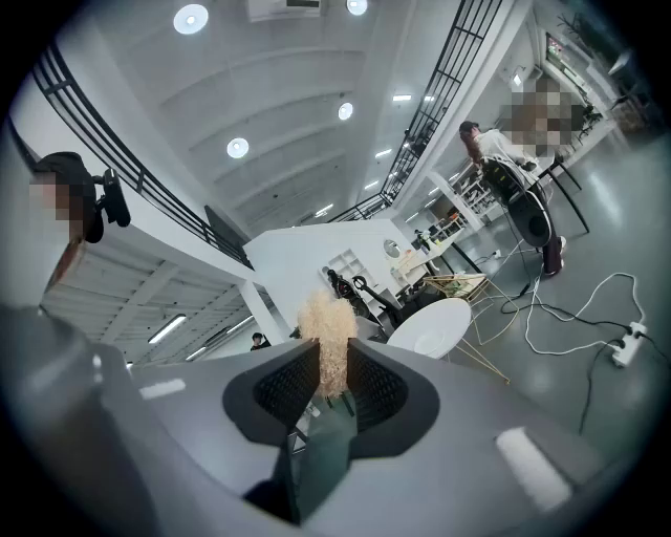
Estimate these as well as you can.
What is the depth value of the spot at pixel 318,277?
Approximately 343 cm

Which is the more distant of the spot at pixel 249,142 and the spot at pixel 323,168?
The spot at pixel 323,168

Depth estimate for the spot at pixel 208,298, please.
Approximately 255 cm

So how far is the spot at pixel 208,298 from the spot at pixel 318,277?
Approximately 230 cm

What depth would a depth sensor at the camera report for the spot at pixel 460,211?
Approximately 346 cm

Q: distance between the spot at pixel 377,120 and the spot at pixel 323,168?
Approximately 265 cm

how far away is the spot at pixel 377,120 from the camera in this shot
Approximately 381 cm

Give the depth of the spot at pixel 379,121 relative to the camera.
Approximately 381 cm

